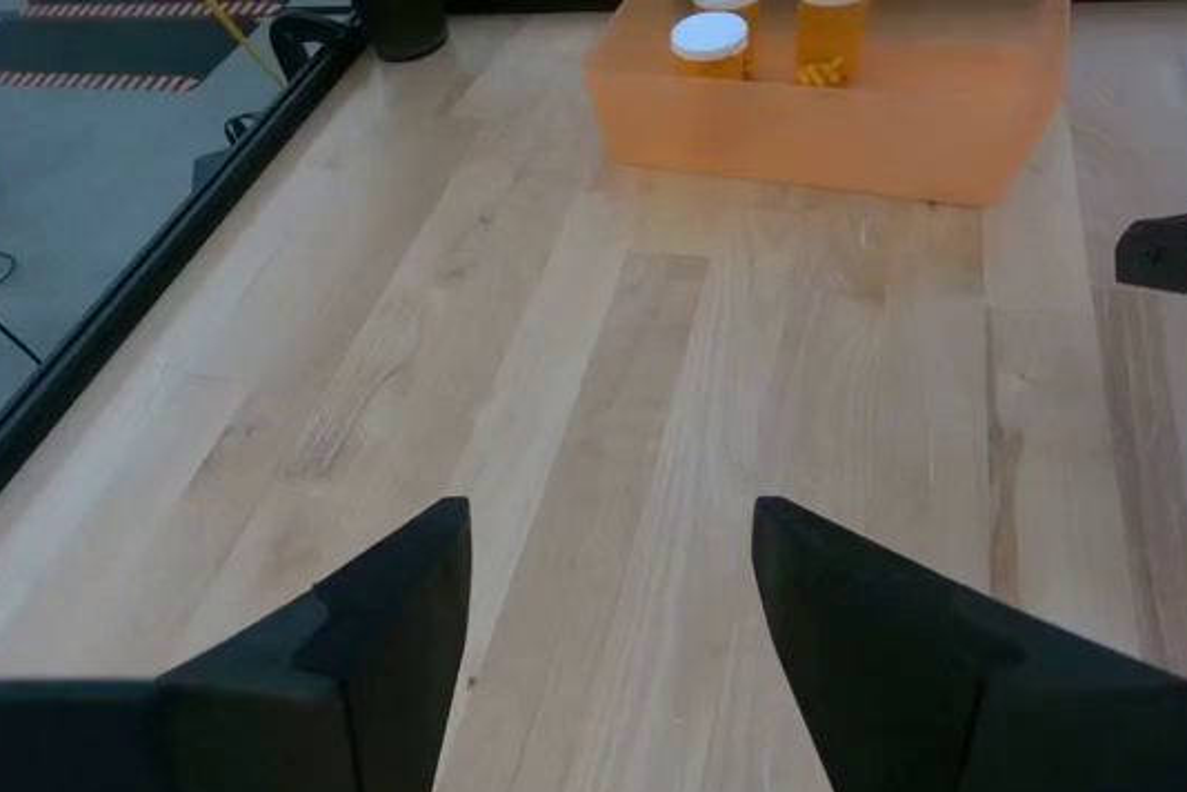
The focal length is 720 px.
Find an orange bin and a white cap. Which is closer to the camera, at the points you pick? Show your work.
Orange bin: at (923, 134), depth ≈ 37.1 cm
White cap: at (710, 34), depth ≈ 42.2 cm
Depths: 37.1 < 42.2
Closer: orange bin
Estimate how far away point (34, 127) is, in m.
2.496
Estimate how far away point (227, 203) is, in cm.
51.5
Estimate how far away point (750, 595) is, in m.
0.292
